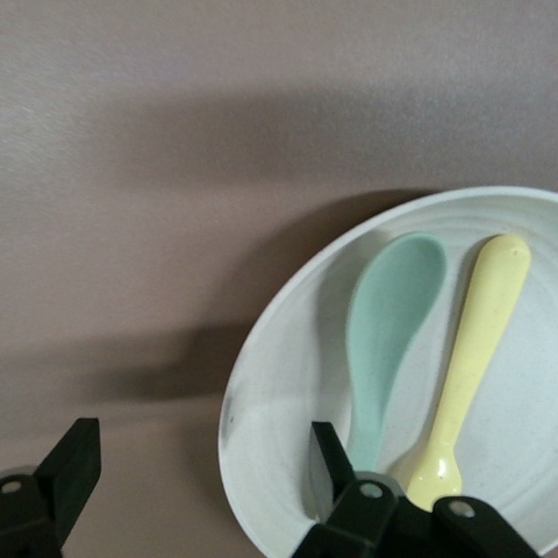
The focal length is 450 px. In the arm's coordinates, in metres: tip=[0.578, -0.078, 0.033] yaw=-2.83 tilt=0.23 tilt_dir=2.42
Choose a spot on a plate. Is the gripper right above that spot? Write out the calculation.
Plate: at (527, 448)
Where the gripper would land: (199, 403)
Error right in the picture ≈ 0.167 m
Error up in the picture ≈ -0.042 m
Picture right, in the arm's axes = (cos(yaw), sin(yaw)) = (cos(-2.83), sin(-2.83)) = (-0.952, -0.307)
Picture up, in the arm's axes = (-sin(yaw), cos(yaw)) = (0.307, -0.952)
Move = error right × picture right + error up × picture up = 0.167 × (-0.952, -0.307) + (-0.042) × (0.307, -0.952) = (-0.172, -0.011) m
New position = tip + move = (0.578, -0.078) + (-0.172, -0.011) = (0.406, -0.089) m
Distance to move = √((-0.172)² + (-0.011)²) = 0.172 m
Lined up (within 0.02 m)? 0.172 ≥ 0.02, so no
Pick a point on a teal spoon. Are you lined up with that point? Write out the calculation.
Teal spoon: at (398, 287)
Where the gripper would land: (199, 403)
Error right in the picture ≈ 0.079 m
Error up in the picture ≈ 0.053 m
Picture right, in the arm's axes = (cos(yaw), sin(yaw)) = (cos(-2.83), sin(-2.83)) = (-0.952, -0.307)
Picture up, in the arm's axes = (-sin(yaw), cos(yaw)) = (0.307, -0.952)
Move = error right × picture right + error up × picture up = 0.079 × (-0.952, -0.307) + 0.053 × (0.307, -0.952) = (-0.059, -0.075) m
New position = tip + move = (0.578, -0.078) + (-0.059, -0.075) = (0.519, -0.153) m
Distance to move = √((-0.059)² + (-0.075)²) = 0.095 m
Lined up (within 0.02 m)? 0.095 ≥ 0.02, so no
